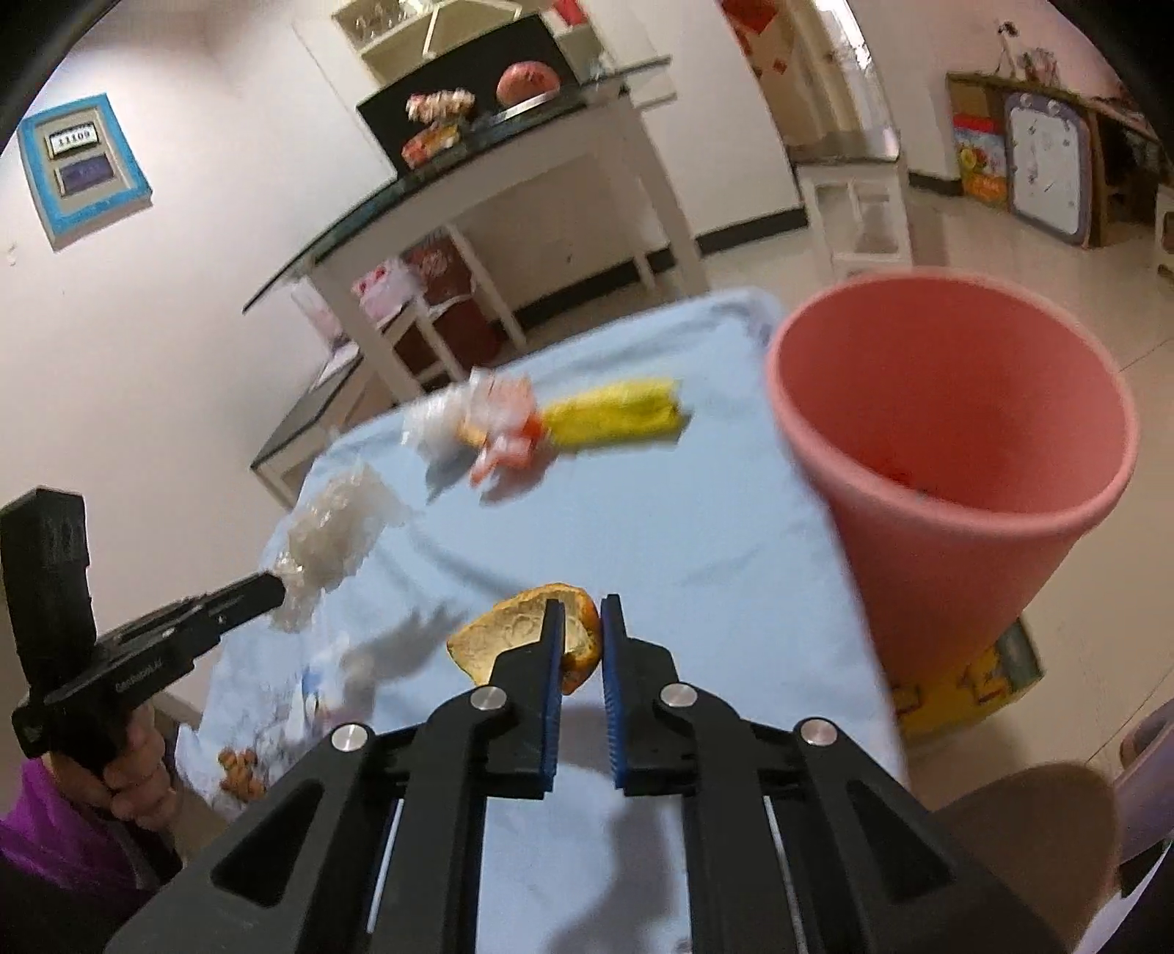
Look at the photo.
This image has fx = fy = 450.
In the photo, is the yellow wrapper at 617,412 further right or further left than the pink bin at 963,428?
left
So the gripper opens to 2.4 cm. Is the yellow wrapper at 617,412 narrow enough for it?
no
